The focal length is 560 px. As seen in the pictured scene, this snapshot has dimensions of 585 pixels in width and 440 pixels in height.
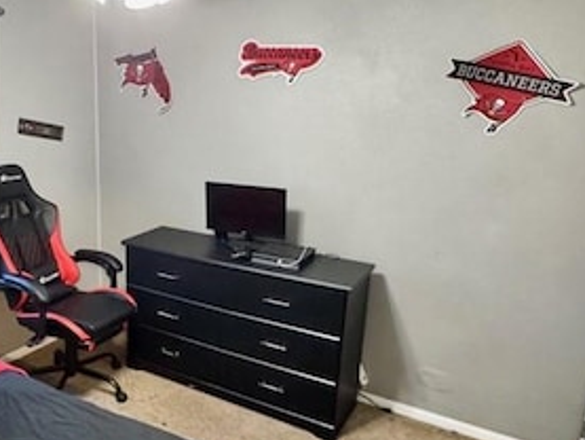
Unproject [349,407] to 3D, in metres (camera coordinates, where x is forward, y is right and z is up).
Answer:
(3.07, 0.27, -0.99)

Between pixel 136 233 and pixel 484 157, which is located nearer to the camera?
pixel 484 157

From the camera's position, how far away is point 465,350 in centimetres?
301

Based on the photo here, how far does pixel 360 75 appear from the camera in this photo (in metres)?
2.96

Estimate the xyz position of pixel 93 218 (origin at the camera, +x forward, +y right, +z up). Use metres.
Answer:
(3.73, -1.40, 0.01)

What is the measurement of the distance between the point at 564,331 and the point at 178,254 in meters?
1.85

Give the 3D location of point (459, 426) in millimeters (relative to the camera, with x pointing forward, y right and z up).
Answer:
(3088, 803, -1055)

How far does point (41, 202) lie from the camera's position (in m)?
3.13

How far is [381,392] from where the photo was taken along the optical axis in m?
3.22

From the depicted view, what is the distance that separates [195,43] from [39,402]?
219cm

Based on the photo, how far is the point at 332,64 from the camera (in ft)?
9.85

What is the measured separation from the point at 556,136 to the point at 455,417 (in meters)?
1.45

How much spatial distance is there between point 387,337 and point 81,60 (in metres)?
2.49

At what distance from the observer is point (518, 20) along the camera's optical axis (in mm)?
2691

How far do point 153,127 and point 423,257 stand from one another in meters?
1.76

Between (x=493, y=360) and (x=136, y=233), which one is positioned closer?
(x=493, y=360)

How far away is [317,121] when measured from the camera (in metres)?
3.08

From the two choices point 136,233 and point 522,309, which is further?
point 136,233

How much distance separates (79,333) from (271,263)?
105 cm

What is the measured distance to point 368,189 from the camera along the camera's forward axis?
10.0 ft

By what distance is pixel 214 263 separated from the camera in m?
2.94
